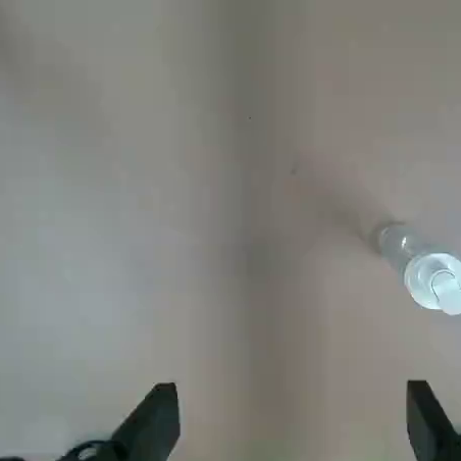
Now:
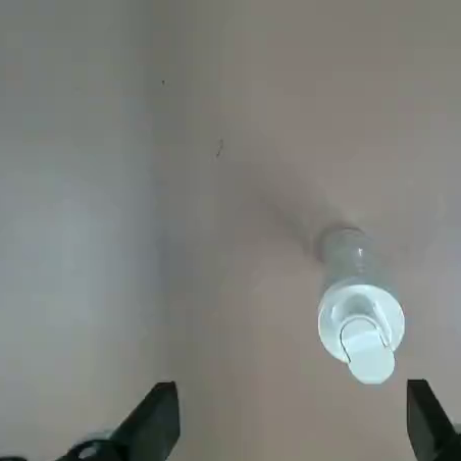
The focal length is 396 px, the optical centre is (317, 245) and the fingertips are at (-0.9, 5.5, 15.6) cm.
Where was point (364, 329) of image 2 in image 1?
[447, 279]
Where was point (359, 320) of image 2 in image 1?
[442, 273]
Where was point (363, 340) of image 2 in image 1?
[447, 285]
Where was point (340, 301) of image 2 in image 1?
[423, 266]
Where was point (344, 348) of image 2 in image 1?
[434, 292]
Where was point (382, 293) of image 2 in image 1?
[452, 258]
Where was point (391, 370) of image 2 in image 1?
out of view
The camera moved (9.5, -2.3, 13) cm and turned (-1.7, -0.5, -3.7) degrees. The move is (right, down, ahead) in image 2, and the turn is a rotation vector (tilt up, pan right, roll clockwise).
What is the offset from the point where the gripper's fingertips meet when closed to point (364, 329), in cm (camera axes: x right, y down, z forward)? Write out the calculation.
In image 1: (447, 279)
Lens distortion: small
Corrected for the turn = (447, 279) rotated by (1.7, 0.5, 3.7) degrees = (448, 276)
Shift in x = 448 - 364 = 84 px
Pixels from centre = 448 - 317 = 131 px
Depth = (focal length * move right - pixels from centre * move ahead) / shift = (396 * 9.5 - 131 * 13) / 84 = (3762 - 1703) / 84 = 2059 / 84 = 24.5 cm
Right of the camera = (x - centre x) * depth / focal length = (364 - 317) * 24.5 / 396 = 2.9 cm
Down from the camera = (y - centre y) * depth / focal length = (329 - 245) * 24.5 / 396 = 5.2 cm
Offset = (right, down, depth) - fingertips = (2.9, 5.2, 24.5) - (-0.9, 5.5, 15.6) = (3.8, -0.3, 8.9) cm
Between the fingers? no
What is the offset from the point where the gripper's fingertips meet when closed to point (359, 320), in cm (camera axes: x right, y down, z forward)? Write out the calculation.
In image 1: (442, 273)
Lens distortion: small
Corrected for the turn = (442, 273) rotated by (1.7, 0.5, 3.7) degrees = (444, 269)
Shift in x = 444 - 359 = 85 px
Pixels from centre = 444 - 317 = 127 px
Depth = (focal length * move right - pixels from centre * move ahead) / shift = (396 * 9.5 - 127 * 13) / 85 = (3762 - 1651) / 85 = 2111 / 85 = 24.8 cm
Right of the camera = (x - centre x) * depth / focal length = (359 - 317) * 24.8 / 396 = 2.6 cm
Down from the camera = (y - centre y) * depth / focal length = (320 - 245) * 24.8 / 396 = 4.7 cm
Offset = (right, down, depth) - fingertips = (2.6, 4.7, 24.8) - (-0.9, 5.5, 15.6) = (3.5, -0.8, 9.2) cm
Between the fingers? no
